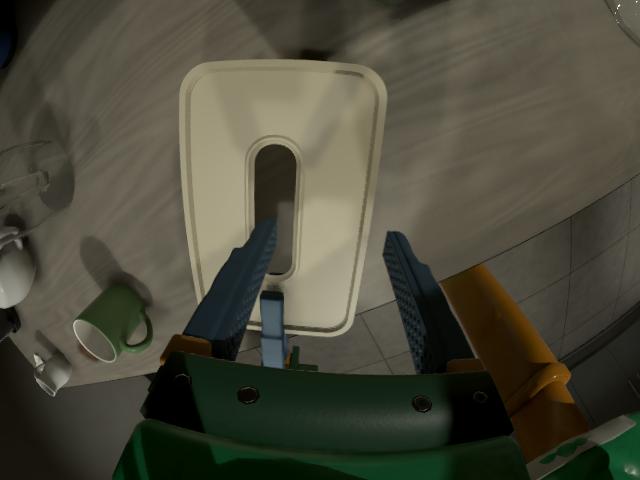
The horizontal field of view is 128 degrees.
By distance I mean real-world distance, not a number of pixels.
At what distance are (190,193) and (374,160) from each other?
0.411 ft

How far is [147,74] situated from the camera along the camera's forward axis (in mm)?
235

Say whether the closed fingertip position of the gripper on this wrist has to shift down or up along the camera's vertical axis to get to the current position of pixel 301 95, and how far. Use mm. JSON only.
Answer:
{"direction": "up", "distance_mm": 86}

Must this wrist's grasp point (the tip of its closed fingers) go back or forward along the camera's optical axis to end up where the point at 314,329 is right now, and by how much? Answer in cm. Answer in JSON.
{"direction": "forward", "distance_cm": 6.4}

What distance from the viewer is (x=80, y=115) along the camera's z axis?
0.250m

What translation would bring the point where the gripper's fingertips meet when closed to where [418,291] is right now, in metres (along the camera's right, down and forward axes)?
(0.033, 0.022, -0.058)

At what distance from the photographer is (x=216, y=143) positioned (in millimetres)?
171

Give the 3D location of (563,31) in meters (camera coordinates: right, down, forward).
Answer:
(0.289, -0.247, 0.186)

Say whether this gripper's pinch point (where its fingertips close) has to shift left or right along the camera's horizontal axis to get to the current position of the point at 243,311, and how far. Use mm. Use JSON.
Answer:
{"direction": "left", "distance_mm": 34}

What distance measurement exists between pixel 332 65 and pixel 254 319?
200 millimetres

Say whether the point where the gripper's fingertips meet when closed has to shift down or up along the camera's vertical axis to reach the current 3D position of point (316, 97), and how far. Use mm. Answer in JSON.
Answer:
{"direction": "up", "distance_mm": 84}

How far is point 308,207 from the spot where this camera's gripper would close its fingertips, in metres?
0.032

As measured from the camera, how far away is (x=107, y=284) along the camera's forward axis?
359mm

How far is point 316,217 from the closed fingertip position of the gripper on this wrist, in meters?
0.028

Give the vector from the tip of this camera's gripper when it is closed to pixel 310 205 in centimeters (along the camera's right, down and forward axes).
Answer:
(-1.3, -2.2, 2.0)

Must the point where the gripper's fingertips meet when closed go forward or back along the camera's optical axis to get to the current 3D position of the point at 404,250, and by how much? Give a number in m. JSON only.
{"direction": "back", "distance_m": 0.027}

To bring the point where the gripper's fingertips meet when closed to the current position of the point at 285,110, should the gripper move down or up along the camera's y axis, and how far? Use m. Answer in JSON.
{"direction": "up", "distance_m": 0.078}

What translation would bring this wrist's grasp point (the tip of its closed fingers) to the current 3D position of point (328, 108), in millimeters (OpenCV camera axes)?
(-1, -78, -8)

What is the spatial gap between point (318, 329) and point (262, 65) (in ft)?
0.658

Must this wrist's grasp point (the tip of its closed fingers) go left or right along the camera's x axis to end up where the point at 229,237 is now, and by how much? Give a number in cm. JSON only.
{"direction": "left", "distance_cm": 7.1}
